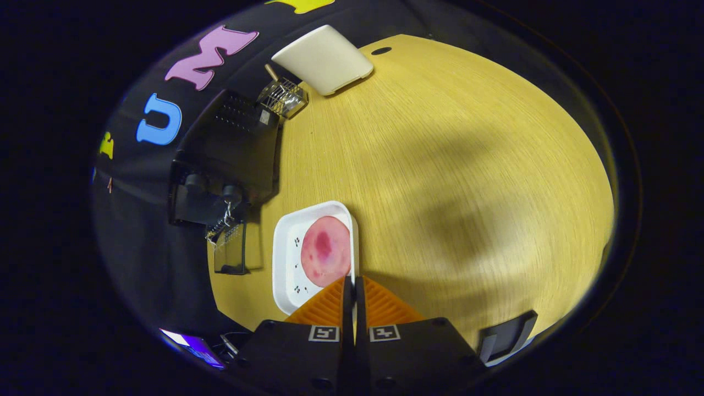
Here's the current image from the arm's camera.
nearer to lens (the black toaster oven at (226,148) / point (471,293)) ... point (471,293)
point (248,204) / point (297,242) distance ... 5.9 in
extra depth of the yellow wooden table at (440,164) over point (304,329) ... 3.5 in
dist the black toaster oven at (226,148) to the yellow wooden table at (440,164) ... 11.6 in
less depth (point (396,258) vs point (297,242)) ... point (396,258)
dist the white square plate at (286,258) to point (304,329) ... 7.1 in
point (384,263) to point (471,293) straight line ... 3.5 in
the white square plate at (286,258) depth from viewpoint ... 8.9 in
